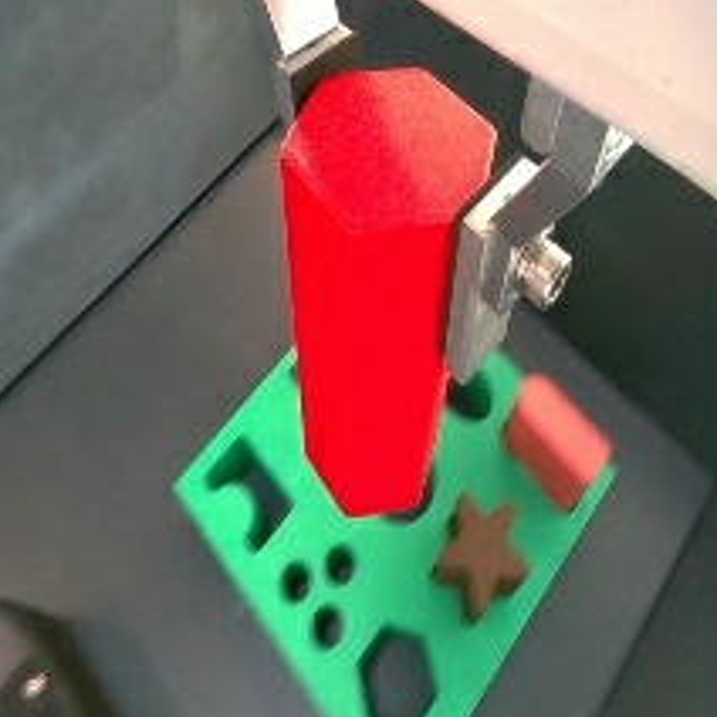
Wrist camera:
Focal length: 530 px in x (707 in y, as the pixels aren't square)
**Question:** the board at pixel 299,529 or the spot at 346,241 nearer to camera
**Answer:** The nearer one is the spot at 346,241.

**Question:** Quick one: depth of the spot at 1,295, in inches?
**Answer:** The camera is 18.6 in from the spot at 1,295.

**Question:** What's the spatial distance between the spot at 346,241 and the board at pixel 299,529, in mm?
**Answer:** roughly 287 mm

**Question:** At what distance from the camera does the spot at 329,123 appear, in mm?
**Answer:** Estimated at 127 mm.

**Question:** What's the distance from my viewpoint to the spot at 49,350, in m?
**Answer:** About 0.497 m from the camera.

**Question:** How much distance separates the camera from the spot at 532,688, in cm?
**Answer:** I'd estimate 37.3 cm.

